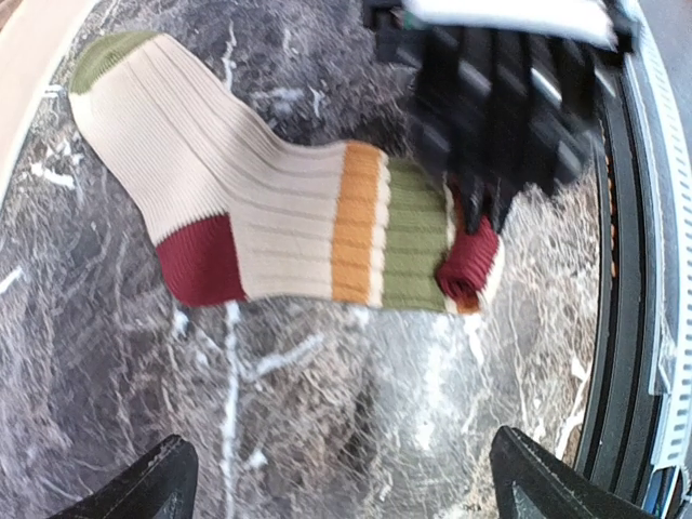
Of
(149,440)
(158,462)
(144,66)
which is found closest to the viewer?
(158,462)

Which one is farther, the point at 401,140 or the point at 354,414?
the point at 401,140

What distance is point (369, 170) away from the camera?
16.5 cm

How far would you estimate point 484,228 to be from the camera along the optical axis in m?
0.15

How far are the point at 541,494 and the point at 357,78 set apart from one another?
0.20 meters

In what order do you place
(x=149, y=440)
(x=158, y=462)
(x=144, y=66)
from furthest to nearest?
(x=144, y=66), (x=149, y=440), (x=158, y=462)

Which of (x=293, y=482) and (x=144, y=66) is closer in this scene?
(x=293, y=482)

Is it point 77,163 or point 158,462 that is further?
point 77,163

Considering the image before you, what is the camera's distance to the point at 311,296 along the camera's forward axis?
0.534 feet

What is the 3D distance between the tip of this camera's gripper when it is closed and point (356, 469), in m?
0.07

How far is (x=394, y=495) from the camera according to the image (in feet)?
0.49

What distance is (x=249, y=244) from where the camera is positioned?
0.16 m

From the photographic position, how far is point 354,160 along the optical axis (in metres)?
0.17

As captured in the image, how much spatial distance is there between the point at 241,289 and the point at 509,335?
0.13m

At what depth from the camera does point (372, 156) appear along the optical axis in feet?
0.54

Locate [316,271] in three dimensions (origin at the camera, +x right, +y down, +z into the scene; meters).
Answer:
(-0.009, 0.005, 0.164)

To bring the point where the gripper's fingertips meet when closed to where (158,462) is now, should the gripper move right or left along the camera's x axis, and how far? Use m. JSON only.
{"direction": "left", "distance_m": 0.045}

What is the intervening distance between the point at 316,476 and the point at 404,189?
13.8 centimetres

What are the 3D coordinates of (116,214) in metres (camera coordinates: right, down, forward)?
(-0.109, -0.023, 0.160)

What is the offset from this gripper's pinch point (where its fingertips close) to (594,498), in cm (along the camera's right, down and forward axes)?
(4.8, -0.7, -4.2)

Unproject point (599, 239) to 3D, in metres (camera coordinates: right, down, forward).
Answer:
(0.158, -0.013, 0.185)

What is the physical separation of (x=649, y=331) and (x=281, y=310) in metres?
0.23

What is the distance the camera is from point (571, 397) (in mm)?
166

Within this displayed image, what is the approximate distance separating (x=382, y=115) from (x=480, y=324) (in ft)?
0.38

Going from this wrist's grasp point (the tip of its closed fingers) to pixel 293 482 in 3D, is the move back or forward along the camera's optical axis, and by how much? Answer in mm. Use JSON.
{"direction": "forward", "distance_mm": 55}

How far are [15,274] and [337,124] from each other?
7.59 inches

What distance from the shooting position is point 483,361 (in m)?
0.17
